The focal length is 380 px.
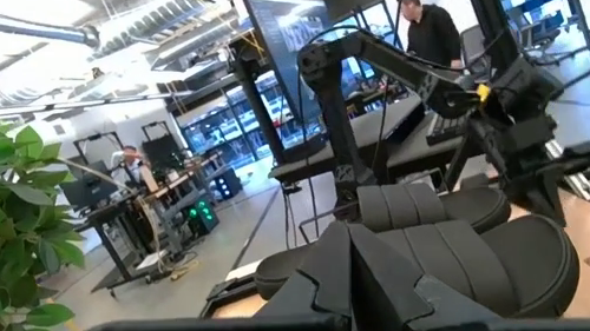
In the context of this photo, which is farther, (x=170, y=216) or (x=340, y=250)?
(x=170, y=216)

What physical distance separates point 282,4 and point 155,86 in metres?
4.629

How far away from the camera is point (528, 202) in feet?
1.625

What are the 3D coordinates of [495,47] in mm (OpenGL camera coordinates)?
(353, 208, -656)

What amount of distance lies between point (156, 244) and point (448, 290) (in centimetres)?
463.6

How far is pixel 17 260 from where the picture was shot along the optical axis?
0.309m

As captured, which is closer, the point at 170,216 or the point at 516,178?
the point at 516,178

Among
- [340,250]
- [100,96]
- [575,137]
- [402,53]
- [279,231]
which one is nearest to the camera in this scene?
[340,250]

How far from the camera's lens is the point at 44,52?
4.217 meters

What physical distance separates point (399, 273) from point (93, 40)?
480.6 cm

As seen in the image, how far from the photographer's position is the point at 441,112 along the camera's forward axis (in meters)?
0.579

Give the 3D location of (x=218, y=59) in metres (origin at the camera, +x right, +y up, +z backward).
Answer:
(-1.068, 1.498, -5.465)

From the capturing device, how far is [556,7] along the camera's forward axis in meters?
4.377

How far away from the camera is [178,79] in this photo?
5471 mm

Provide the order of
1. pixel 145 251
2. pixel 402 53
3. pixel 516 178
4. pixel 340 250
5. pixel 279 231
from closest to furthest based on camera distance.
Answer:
1. pixel 340 250
2. pixel 516 178
3. pixel 402 53
4. pixel 279 231
5. pixel 145 251

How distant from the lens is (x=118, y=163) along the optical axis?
4620 millimetres

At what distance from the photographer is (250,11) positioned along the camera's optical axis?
1.097m

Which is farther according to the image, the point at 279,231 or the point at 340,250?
the point at 279,231

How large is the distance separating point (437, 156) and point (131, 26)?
13.515 ft

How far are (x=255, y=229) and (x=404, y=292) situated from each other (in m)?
4.185

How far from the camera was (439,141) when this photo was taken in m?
0.997

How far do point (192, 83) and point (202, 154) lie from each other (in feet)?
3.391

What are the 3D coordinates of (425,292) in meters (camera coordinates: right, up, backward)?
(0.022, -0.022, -0.064)
